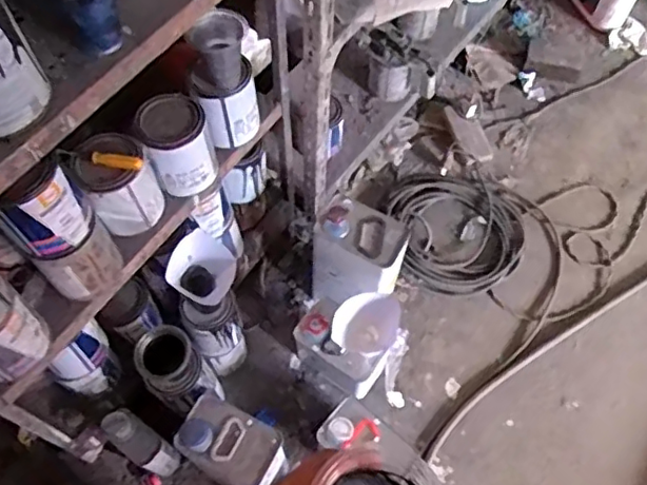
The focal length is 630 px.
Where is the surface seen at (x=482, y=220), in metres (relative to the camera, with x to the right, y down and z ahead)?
(0.411, -0.056, 1.626)

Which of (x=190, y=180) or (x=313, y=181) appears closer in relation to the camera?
(x=190, y=180)

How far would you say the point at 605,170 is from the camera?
5.601 feet

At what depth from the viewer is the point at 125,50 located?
30.34 inches

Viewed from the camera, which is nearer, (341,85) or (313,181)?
(313,181)

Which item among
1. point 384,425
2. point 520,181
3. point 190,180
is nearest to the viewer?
point 190,180

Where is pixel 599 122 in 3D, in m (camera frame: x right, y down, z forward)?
(0.780, -0.338, 1.776)

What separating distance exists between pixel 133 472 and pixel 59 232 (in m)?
0.691

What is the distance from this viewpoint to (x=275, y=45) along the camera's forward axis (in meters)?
1.047

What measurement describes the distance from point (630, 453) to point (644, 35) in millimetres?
1267

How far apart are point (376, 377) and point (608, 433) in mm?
523

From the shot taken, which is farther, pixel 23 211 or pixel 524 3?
pixel 524 3

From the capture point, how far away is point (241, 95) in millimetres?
1055

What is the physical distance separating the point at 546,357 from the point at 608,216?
43.8cm

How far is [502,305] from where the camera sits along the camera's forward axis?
4.889 feet

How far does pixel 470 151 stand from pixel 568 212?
29.5 cm

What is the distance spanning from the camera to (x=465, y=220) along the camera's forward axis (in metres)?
1.607

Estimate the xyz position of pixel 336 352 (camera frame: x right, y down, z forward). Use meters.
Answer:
(0.027, 0.223, 1.271)

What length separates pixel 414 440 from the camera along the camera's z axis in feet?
4.439

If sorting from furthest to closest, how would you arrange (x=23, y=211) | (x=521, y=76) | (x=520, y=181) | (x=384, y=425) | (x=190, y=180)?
1. (x=521, y=76)
2. (x=520, y=181)
3. (x=384, y=425)
4. (x=190, y=180)
5. (x=23, y=211)

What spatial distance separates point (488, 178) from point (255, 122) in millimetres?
779

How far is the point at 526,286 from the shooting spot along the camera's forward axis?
4.985 feet

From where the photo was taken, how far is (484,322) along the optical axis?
1.469 m
